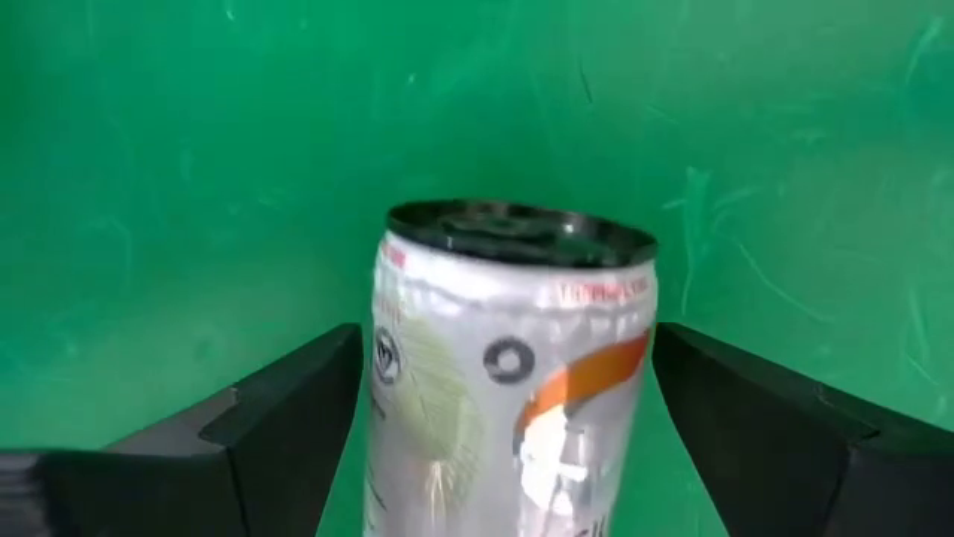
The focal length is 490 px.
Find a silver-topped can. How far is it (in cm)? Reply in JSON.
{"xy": [515, 284], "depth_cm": 8.2}
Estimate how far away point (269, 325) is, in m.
0.14
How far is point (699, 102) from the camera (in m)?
0.12
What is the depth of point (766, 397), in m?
0.07
